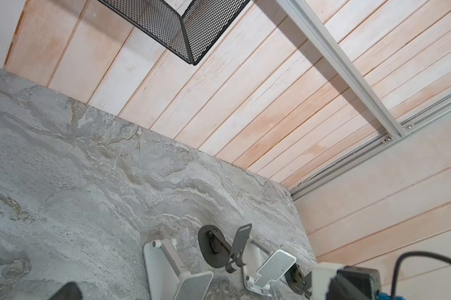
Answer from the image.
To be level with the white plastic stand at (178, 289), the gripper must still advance 17.6 cm.
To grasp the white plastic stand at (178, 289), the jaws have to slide left.
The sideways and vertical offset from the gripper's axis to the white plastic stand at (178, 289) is 3.1 cm left and 23.9 cm down.
